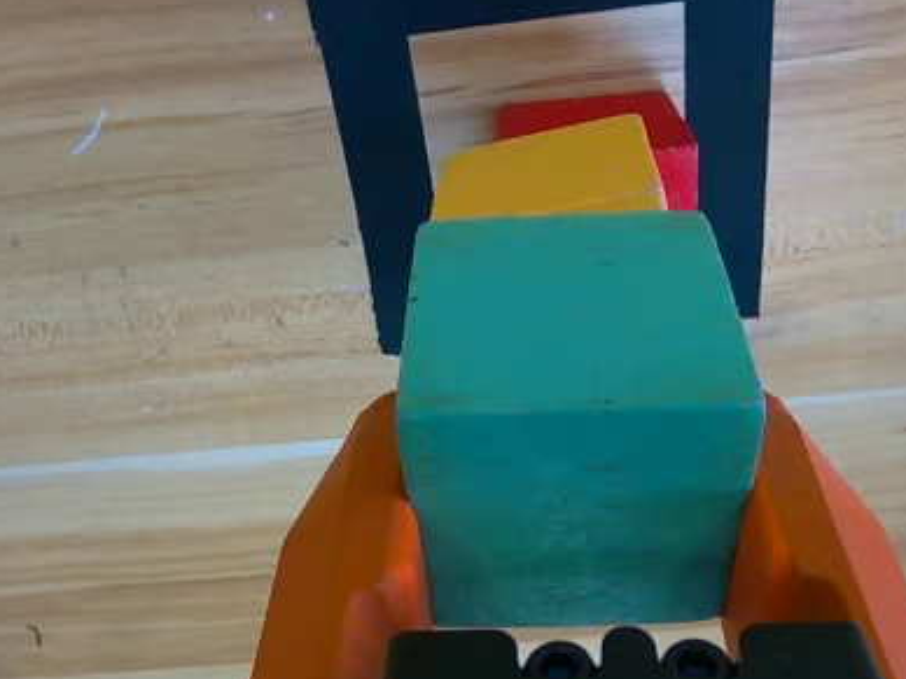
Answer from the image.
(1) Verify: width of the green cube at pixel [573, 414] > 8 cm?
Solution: no
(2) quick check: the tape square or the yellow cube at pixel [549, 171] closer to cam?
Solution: yellow cube
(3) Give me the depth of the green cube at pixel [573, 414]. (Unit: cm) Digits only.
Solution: 10.1
